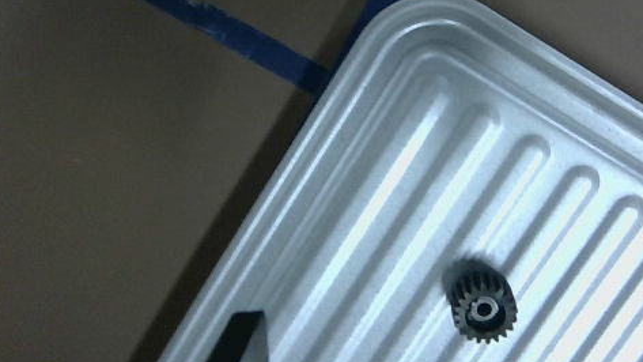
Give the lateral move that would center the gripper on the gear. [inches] 0.5 inches to the right
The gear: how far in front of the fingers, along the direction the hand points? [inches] 1.7 inches
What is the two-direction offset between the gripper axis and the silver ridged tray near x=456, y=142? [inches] 0.2 inches to the right / 1.4 inches up
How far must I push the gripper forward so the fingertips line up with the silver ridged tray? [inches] 2.1 inches
